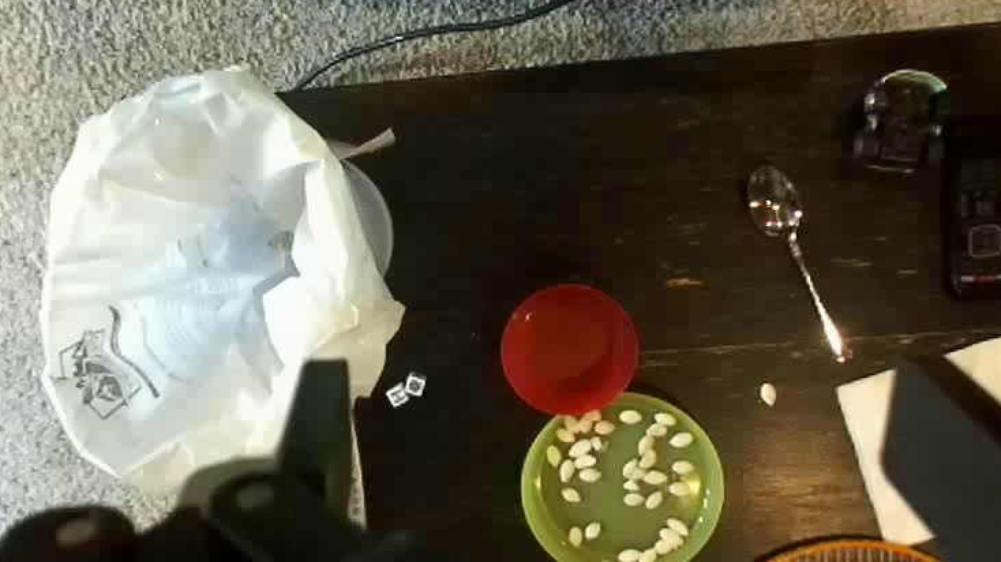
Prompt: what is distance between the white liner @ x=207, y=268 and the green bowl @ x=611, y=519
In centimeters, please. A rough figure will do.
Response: It's about 48 cm.

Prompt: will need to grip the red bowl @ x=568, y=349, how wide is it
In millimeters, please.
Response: That'd be about 126 mm.

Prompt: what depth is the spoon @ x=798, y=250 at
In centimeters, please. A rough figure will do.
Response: The camera is 89 cm from the spoon @ x=798, y=250.

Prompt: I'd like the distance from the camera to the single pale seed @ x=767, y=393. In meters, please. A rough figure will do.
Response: It's about 0.92 m away.

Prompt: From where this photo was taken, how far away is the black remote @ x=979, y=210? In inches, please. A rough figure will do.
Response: Close to 34 in.

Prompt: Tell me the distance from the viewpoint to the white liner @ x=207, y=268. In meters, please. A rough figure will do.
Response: I'd estimate 0.68 m.

